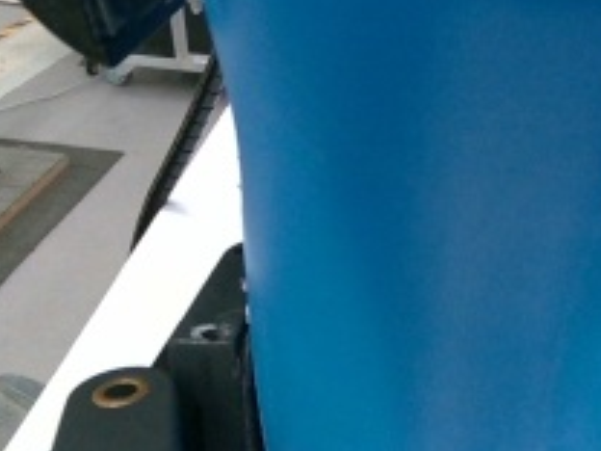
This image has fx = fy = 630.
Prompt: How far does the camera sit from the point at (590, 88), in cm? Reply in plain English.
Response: In camera coordinates, the point at (590, 88) has a depth of 4.0 cm.

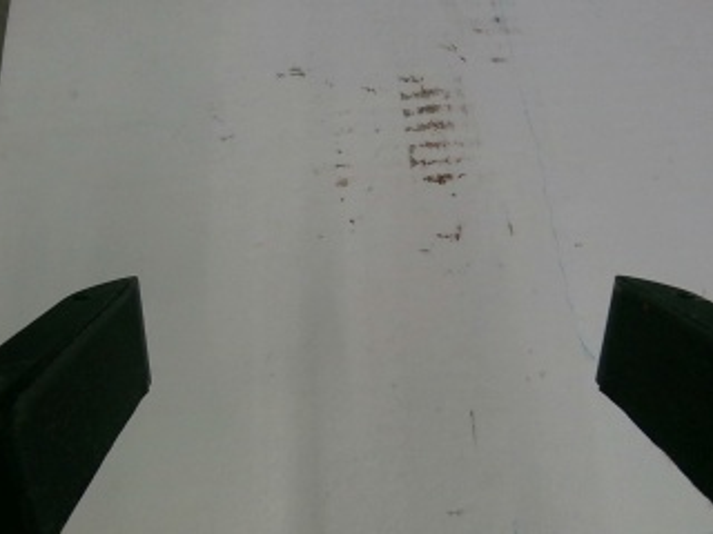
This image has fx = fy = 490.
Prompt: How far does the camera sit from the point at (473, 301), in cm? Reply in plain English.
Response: In camera coordinates, the point at (473, 301) has a depth of 25.5 cm.

